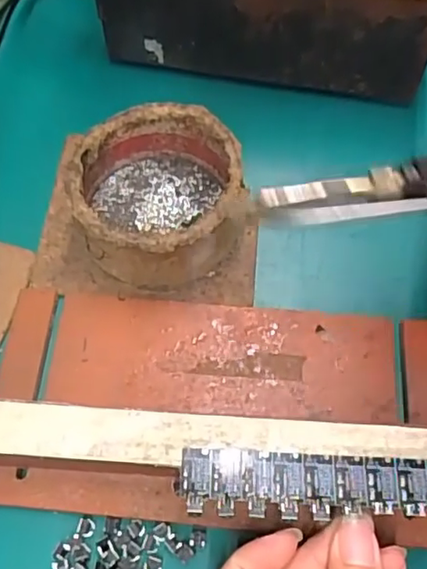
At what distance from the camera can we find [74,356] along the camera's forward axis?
265 millimetres

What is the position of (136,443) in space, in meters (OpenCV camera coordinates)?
(-0.029, 0.060, 0.214)

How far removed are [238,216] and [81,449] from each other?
0.344 feet

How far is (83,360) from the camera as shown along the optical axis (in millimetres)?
264

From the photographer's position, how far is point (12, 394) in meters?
0.258

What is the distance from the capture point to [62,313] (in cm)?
27.6

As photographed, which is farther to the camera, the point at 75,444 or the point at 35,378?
the point at 35,378

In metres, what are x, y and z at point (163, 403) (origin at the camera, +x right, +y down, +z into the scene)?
(-0.023, 0.053, 0.255)

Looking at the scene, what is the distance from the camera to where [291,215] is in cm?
20.9

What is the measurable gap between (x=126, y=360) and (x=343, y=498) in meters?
0.113

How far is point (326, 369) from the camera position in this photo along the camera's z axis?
0.264 meters

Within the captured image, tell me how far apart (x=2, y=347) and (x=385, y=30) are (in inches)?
9.63

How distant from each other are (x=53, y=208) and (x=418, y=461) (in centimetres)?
21.3

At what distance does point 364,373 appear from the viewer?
10.35 inches

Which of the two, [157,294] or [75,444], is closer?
[75,444]

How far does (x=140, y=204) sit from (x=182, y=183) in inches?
1.00

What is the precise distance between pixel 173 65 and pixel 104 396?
0.203 m

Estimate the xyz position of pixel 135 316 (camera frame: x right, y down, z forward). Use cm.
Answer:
(-3.8, 1.6, 27.5)

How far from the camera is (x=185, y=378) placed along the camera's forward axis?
26.1cm

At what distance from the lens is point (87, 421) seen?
0.218m

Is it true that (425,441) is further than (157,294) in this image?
No
